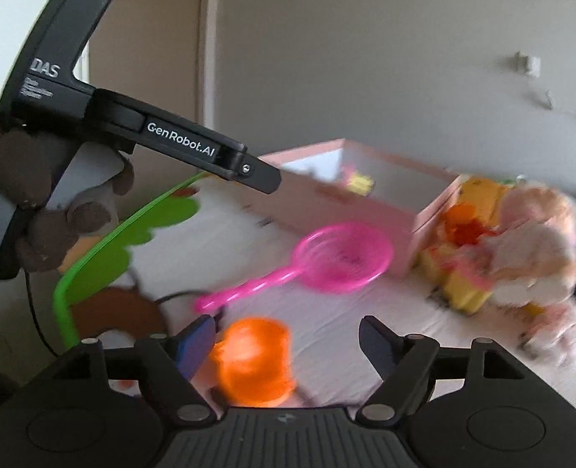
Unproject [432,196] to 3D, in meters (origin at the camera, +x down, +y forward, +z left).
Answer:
(-0.054, 0.400, -0.199)

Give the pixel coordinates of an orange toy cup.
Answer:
(254, 368)

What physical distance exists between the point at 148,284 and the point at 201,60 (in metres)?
1.561

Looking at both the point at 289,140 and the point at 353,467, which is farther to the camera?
the point at 289,140

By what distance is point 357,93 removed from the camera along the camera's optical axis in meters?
1.183

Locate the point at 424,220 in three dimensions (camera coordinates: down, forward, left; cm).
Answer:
(-1.3, 26.3, -12.2)

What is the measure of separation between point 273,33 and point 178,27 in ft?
1.579

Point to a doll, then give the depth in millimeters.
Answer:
[533,249], 186 millimeters

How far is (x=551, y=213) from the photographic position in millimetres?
205

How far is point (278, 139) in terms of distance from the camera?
147.7 cm

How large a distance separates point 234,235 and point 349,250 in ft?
0.404

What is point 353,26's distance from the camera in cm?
106.1

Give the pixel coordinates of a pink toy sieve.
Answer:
(340, 263)

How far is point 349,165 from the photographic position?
0.485m

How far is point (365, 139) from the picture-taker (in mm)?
1248

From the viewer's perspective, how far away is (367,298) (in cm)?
25.1

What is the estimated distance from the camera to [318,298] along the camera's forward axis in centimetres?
24.9

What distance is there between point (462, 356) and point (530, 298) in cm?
15.6

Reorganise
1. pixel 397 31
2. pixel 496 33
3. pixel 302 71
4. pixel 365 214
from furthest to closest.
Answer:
pixel 302 71
pixel 397 31
pixel 496 33
pixel 365 214

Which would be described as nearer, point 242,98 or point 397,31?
point 397,31
